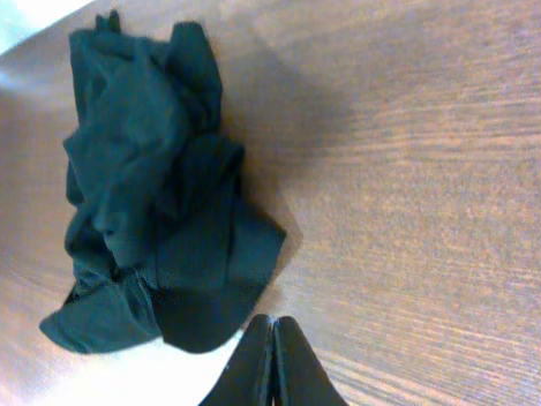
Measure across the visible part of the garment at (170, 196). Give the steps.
Actual span ≈ 30.4 cm
Endpoints: (157, 335), (188, 23)
Apparent span = √((188 − 157)² + (335 − 23)²) = 314 px
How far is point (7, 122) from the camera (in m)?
0.70
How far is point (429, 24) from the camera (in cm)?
24.2
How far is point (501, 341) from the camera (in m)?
0.20
